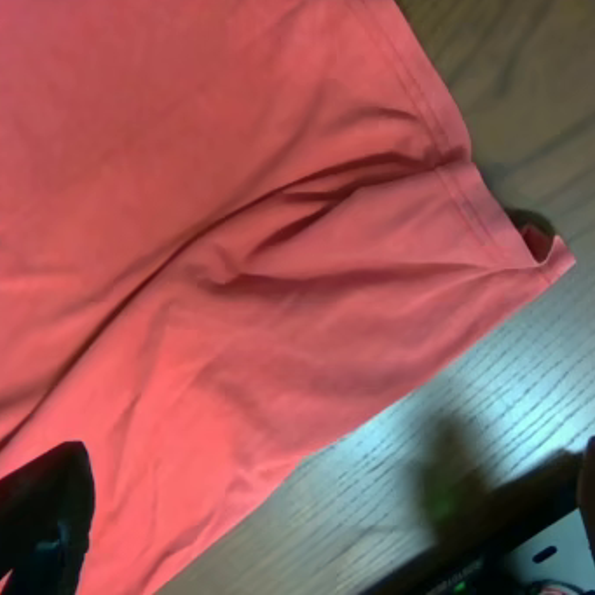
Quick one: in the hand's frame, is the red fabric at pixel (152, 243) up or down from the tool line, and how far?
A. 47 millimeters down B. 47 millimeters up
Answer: A. 47 millimeters down
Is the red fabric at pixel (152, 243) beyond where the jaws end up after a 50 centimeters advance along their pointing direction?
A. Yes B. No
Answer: B. No
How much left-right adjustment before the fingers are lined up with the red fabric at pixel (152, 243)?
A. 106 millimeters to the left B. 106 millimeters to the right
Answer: A. 106 millimeters to the left
